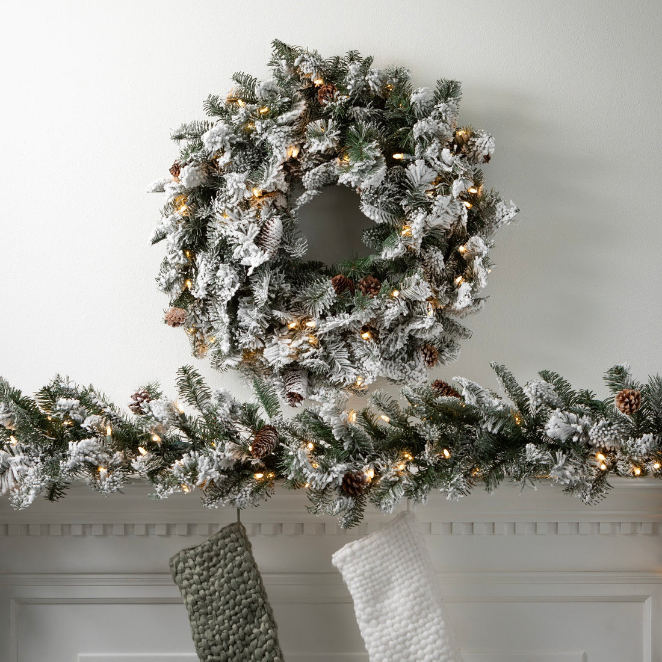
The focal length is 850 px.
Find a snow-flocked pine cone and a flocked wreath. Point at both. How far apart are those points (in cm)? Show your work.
Snow-flocked pine cone: at (271, 236), depth ~ 161.0 cm
Flocked wreath: at (266, 242), depth ~ 161.1 cm
Gap across the image ~ 1.5 cm
Depth gap = 161.1 - 161.0 = 0.1 cm
Straight-line distance = sqrt(gap across the image**2 + depth gap**2) = sqrt(1.5**2 + 0.1**2) = 1.5 cm
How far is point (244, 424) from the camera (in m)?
1.473
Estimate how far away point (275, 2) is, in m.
1.745
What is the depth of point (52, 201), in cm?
175.7
